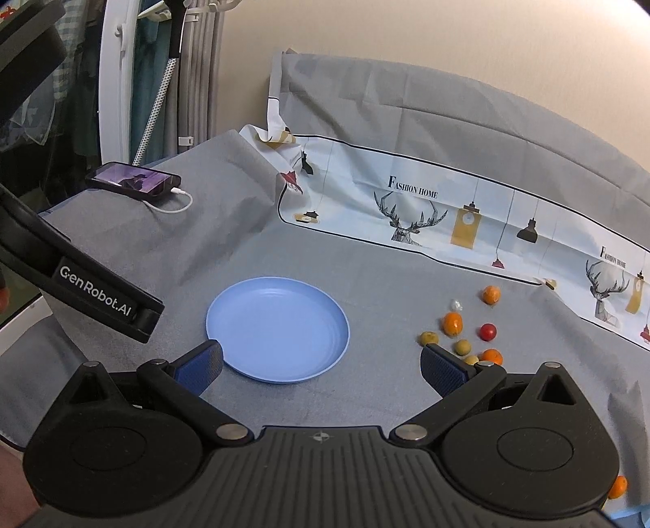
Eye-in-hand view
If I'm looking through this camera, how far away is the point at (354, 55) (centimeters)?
About 76.7 centimeters.
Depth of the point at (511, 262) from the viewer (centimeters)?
About 67.0 centimeters.
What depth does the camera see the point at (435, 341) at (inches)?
About 17.3 inches.
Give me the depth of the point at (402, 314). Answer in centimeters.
About 50.4 centimeters.
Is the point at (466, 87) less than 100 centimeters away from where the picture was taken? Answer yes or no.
Yes.
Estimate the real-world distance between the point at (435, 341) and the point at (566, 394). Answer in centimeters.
About 39.7 centimeters.
